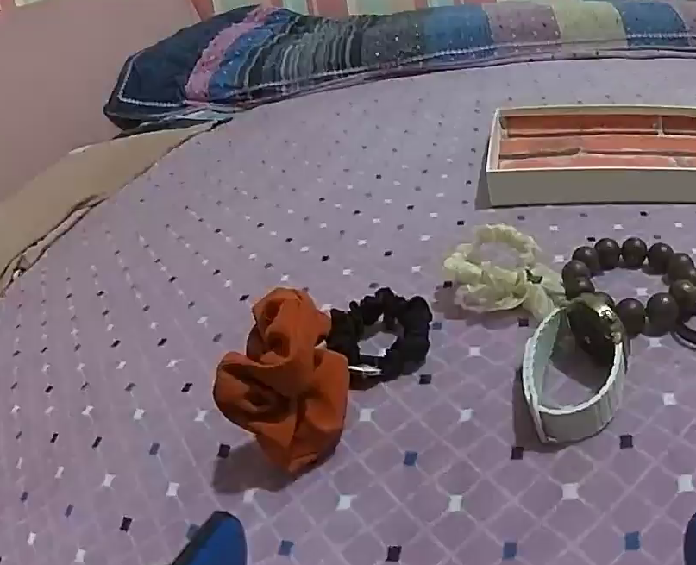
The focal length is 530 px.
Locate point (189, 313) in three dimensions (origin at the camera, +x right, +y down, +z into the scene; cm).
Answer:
(-13.1, 2.2, 42.4)

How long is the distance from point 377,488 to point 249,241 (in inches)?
13.42

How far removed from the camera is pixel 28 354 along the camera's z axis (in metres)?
0.456

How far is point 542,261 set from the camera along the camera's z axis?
1.199ft

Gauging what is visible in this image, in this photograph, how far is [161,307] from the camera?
0.451 meters

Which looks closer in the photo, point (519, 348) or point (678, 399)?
point (678, 399)

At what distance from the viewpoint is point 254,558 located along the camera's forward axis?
223mm

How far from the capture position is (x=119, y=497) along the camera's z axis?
273 mm

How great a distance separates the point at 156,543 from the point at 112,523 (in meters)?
0.039

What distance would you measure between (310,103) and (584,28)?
2.216 feet

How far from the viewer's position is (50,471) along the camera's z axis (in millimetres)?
307

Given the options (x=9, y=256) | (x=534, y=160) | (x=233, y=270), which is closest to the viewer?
(x=233, y=270)

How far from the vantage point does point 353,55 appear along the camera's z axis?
1.279 metres

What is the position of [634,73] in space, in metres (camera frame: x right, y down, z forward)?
(0.548, -0.446, 0.907)

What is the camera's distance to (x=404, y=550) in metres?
0.208

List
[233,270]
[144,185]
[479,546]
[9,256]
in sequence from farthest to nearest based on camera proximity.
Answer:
1. [144,185]
2. [9,256]
3. [233,270]
4. [479,546]

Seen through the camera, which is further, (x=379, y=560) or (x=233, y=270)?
(x=233, y=270)

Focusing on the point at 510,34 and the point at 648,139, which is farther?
the point at 510,34

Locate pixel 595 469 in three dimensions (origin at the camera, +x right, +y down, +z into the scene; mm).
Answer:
(108, 82, 206)

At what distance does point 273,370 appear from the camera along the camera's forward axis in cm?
23.0

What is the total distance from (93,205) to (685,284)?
941 millimetres

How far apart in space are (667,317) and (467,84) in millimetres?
847

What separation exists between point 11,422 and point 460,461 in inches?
14.35
